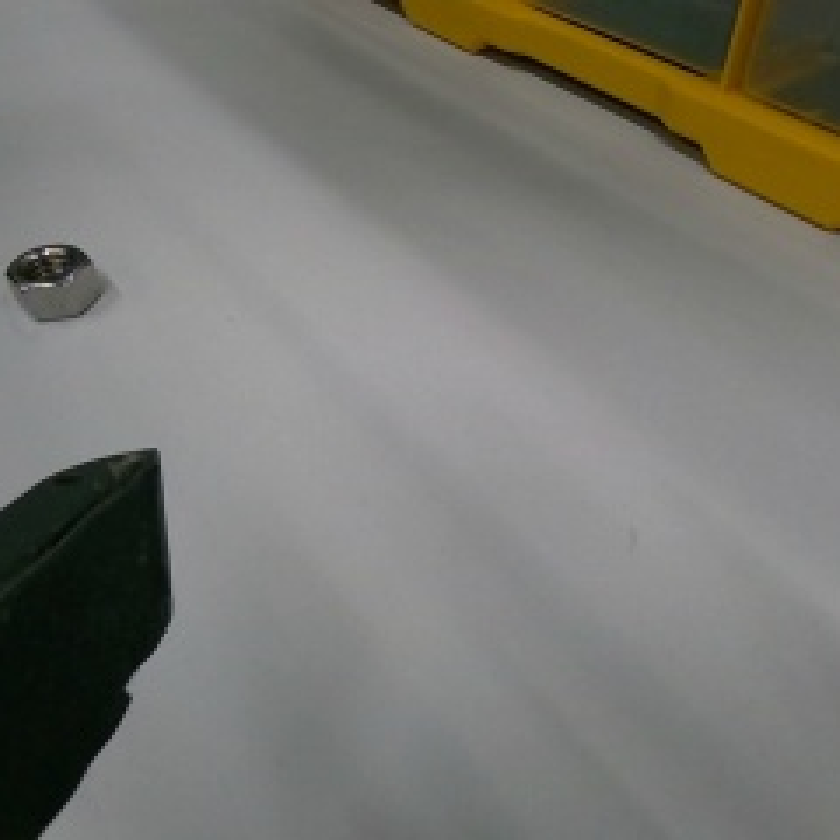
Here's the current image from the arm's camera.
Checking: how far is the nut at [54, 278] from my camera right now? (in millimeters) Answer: 215mm
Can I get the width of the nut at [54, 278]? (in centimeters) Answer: 2.3cm
